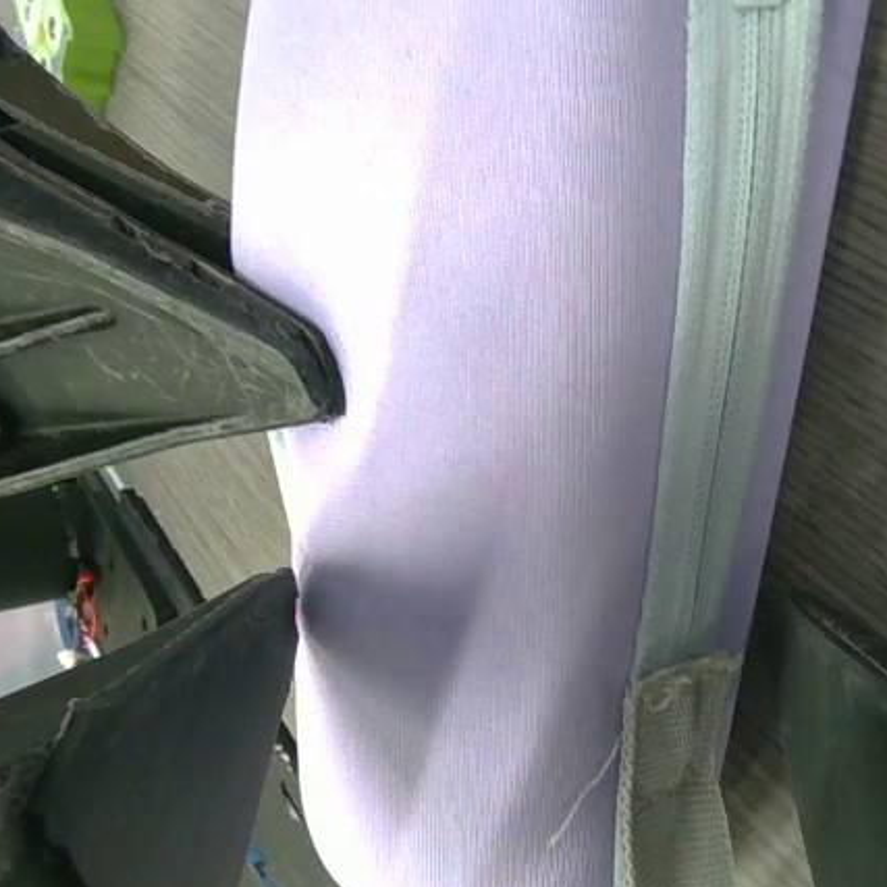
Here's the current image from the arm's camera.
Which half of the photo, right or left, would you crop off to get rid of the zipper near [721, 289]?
right

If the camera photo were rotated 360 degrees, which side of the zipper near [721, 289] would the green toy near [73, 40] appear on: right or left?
left

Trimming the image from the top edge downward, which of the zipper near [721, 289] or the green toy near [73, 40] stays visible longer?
the zipper

